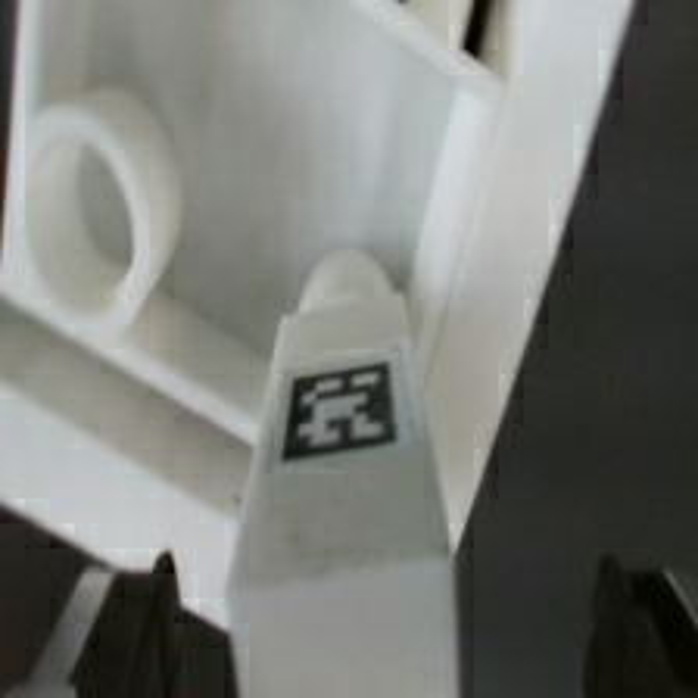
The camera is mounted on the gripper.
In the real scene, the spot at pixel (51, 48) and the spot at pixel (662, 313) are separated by 17.9 cm, point to point.
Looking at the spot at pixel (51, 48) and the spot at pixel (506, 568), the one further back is the spot at pixel (506, 568).
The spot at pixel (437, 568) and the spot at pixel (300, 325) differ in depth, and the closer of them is the spot at pixel (437, 568).
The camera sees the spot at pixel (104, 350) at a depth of 13.2 cm.
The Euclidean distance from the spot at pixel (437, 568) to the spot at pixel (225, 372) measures 9.2 cm.
